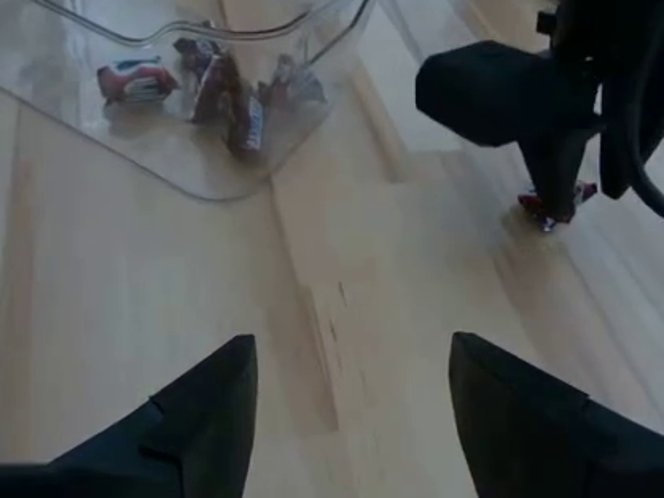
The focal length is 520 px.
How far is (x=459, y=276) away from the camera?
0.285 metres

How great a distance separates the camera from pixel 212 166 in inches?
11.59

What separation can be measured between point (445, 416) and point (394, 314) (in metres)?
0.054

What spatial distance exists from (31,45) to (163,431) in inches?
13.83

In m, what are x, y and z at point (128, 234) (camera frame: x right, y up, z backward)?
(-0.103, 0.007, -0.254)

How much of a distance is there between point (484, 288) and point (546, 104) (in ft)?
0.330

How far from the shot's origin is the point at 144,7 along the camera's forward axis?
14.82 inches

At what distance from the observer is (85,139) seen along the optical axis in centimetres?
28.6

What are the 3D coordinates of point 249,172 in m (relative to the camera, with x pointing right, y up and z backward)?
(-0.048, 0.044, -0.298)

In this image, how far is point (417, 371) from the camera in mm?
244

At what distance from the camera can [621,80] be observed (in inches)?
9.61

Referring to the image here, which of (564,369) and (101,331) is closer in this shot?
(101,331)

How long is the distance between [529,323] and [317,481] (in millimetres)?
140

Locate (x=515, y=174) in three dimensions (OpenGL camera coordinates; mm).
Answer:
(118, 48, -347)

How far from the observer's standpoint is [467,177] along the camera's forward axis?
1.100 feet

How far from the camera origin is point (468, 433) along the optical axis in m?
0.093

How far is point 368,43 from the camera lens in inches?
16.04

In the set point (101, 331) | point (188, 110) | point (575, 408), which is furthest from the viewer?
point (188, 110)

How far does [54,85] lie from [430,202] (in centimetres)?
24.0

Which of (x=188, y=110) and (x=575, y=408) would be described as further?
(x=188, y=110)

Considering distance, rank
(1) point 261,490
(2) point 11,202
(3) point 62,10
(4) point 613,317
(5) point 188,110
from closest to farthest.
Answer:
1. (1) point 261,490
2. (2) point 11,202
3. (4) point 613,317
4. (5) point 188,110
5. (3) point 62,10

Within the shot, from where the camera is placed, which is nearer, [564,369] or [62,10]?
[564,369]

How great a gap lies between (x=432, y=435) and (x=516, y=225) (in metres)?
0.148
